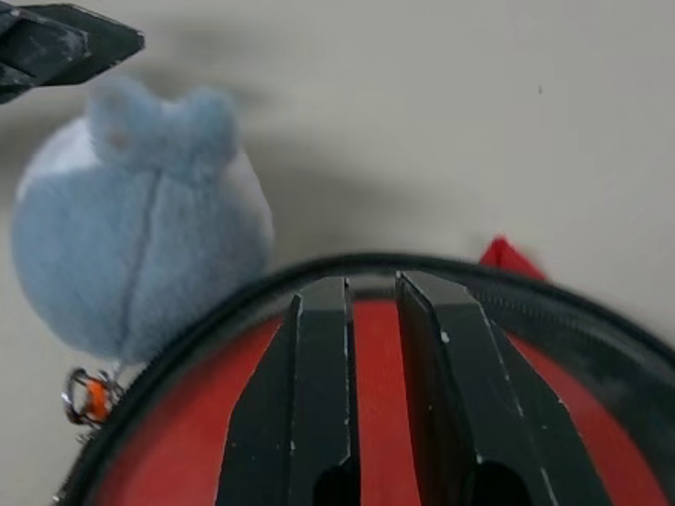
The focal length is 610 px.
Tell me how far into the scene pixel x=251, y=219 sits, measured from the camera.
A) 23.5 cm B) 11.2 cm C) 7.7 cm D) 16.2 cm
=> D) 16.2 cm
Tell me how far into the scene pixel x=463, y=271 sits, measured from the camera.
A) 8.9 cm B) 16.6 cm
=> B) 16.6 cm
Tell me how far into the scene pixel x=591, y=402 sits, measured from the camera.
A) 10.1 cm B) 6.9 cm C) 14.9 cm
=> C) 14.9 cm
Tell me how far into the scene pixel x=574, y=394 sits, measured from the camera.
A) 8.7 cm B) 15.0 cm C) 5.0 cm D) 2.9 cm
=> B) 15.0 cm
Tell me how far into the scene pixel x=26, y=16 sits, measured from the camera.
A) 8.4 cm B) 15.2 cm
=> B) 15.2 cm
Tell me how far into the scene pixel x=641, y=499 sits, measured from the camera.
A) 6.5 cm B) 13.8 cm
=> B) 13.8 cm
